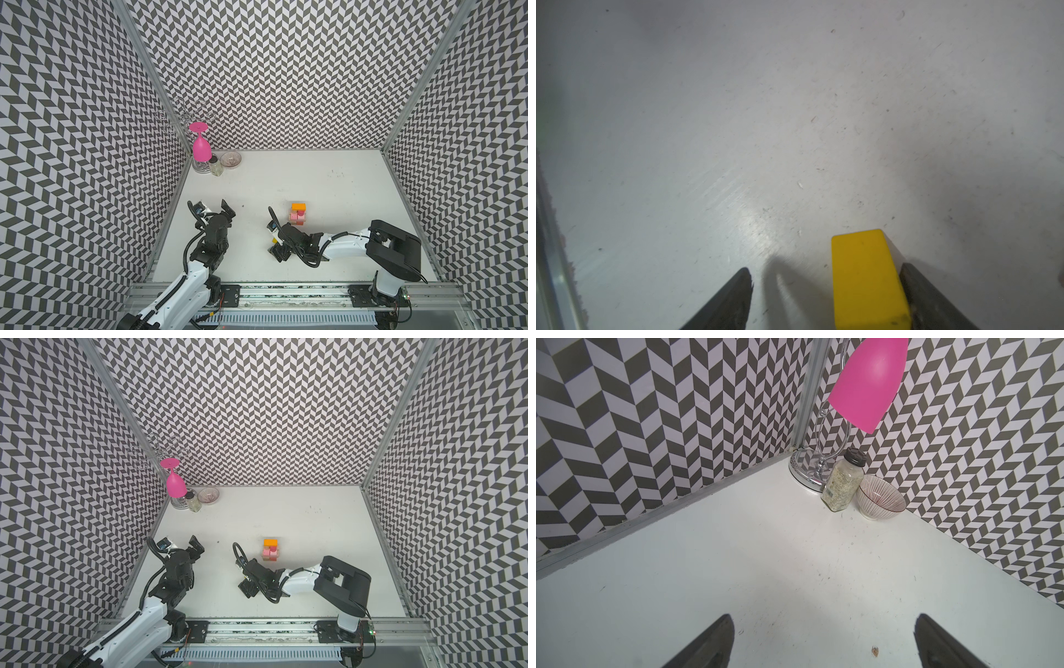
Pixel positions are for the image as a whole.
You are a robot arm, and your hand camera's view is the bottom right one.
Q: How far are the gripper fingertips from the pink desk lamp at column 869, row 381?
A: Approx. 10.1 inches
